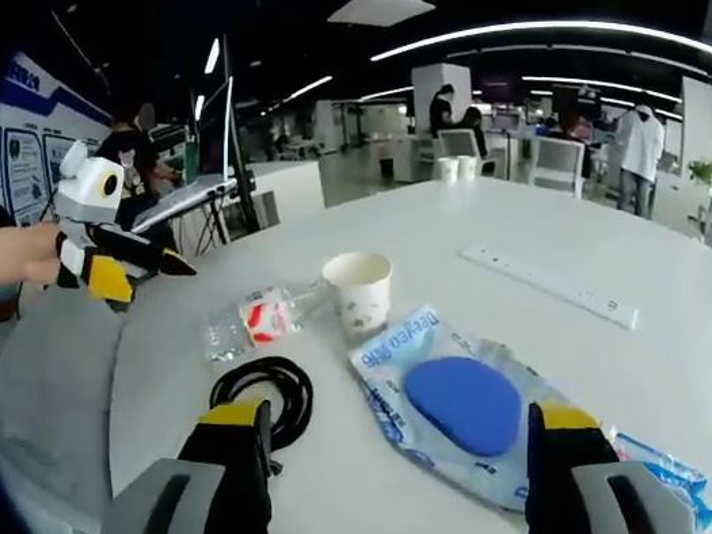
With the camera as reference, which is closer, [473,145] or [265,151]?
[473,145]

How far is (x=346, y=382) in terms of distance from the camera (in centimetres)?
25.1

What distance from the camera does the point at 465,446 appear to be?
165mm

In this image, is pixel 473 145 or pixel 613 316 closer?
pixel 613 316

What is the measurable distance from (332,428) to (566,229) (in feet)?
1.879

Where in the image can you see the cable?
[262, 391]

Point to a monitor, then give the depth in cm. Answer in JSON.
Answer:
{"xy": [212, 126], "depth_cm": 62.1}

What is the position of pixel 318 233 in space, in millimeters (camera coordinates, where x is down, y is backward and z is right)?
(-72, -618, -83)

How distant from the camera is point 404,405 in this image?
0.695ft

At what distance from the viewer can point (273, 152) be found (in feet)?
15.366

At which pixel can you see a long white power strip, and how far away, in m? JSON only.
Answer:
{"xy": [552, 286], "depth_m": 0.322}

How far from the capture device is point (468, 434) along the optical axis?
0.171m

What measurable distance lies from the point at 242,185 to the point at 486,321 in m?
0.699

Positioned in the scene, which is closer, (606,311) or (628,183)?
(606,311)

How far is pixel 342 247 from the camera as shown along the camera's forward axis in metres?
0.531

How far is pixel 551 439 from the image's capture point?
59 millimetres

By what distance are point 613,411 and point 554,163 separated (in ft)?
7.777

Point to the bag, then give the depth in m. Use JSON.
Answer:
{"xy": [471, 403], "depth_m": 0.194}

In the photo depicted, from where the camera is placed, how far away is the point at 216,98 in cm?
58.4

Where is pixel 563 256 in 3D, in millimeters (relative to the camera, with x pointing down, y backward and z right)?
(-21, -386, 342)

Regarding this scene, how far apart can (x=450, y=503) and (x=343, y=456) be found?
3.45 inches
